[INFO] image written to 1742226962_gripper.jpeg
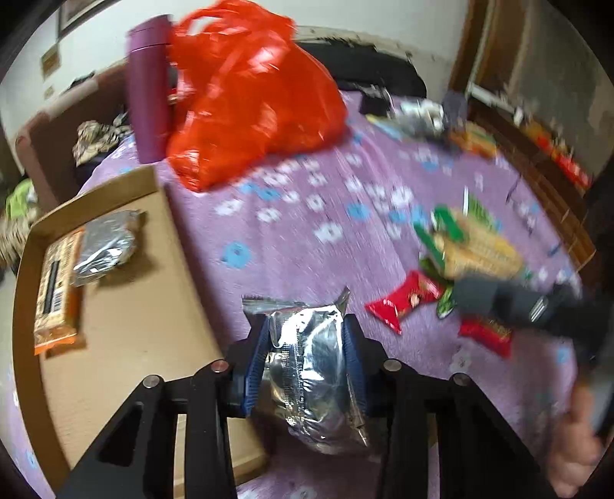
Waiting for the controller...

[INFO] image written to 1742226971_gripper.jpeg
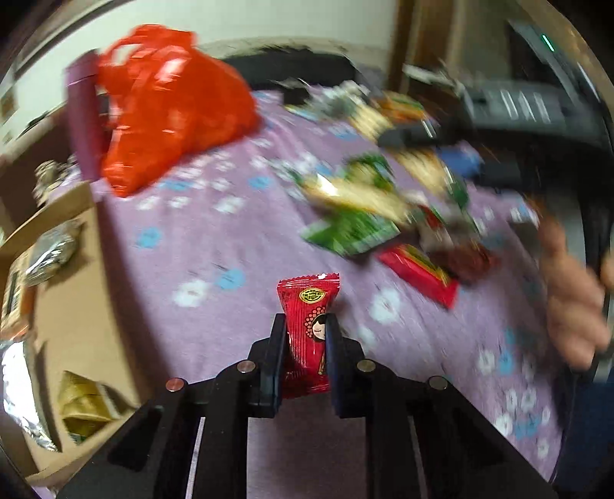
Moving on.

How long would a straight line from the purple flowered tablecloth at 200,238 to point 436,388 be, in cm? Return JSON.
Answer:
{"result_cm": 19.6}
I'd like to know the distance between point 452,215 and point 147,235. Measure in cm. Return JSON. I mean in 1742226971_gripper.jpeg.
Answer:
{"result_cm": 30.5}
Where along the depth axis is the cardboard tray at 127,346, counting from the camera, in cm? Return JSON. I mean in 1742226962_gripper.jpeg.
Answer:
{"result_cm": 13.1}
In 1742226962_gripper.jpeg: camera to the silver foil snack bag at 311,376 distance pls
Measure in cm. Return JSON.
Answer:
{"result_cm": 10.4}
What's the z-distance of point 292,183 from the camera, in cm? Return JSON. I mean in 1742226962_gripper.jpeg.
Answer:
{"result_cm": 25.3}
